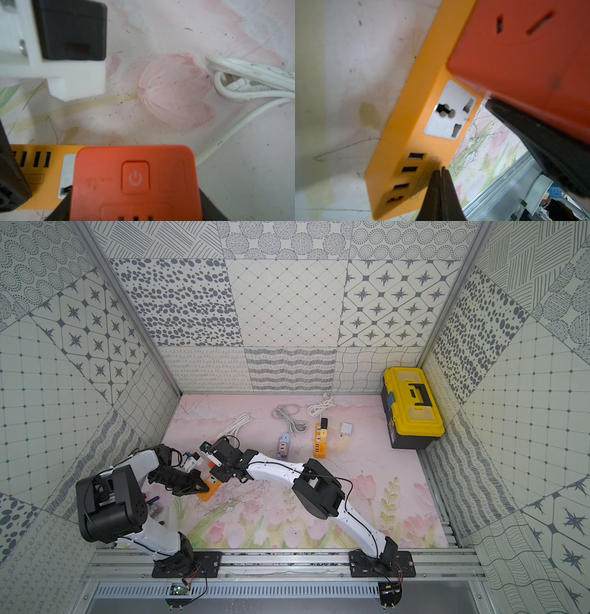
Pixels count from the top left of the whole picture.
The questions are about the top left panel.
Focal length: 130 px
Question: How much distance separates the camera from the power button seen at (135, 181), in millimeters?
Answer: 57 millimeters

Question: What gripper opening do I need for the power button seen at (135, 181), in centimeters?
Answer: 1.2 centimeters

